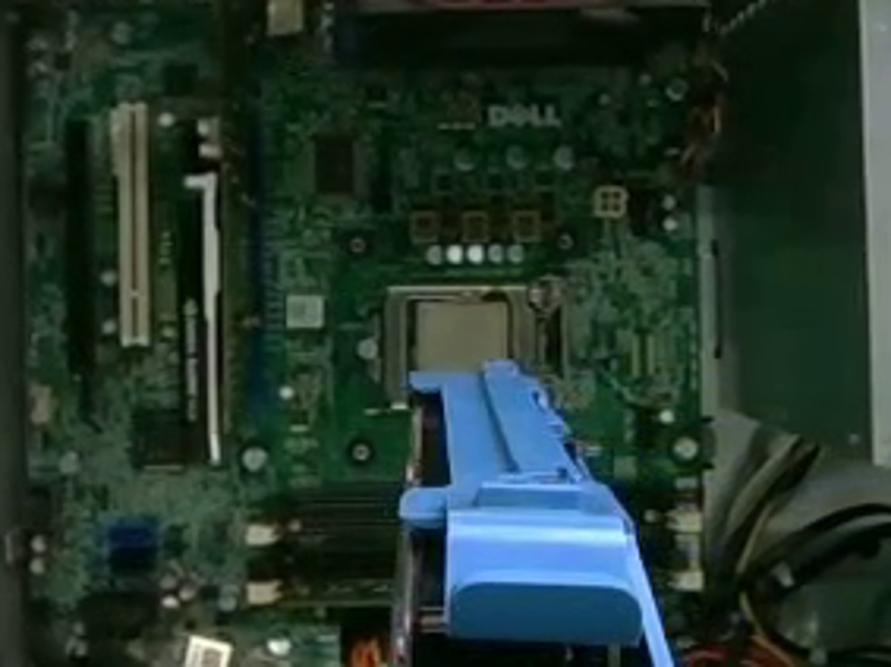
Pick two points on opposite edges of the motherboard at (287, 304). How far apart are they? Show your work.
Real span ≈ 24.2 cm
Endpoints: (29, 311), (696, 293)
Span in pixels = √((696 − 29)² + (311 − 293)²) = 667 px
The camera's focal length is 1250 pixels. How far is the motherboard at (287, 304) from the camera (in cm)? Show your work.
Depth = focal length × real span / span in pixels = 1250 × 24.2 / 667 = 45.4 cm
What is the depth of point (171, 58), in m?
0.45
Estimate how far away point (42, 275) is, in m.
0.45
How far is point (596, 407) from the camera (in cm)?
45.5
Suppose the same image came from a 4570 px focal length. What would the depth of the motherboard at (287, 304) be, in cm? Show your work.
Depth = focal length × real span / span in pixels = 4570 × 24.2 / 667 = 165.8 cm
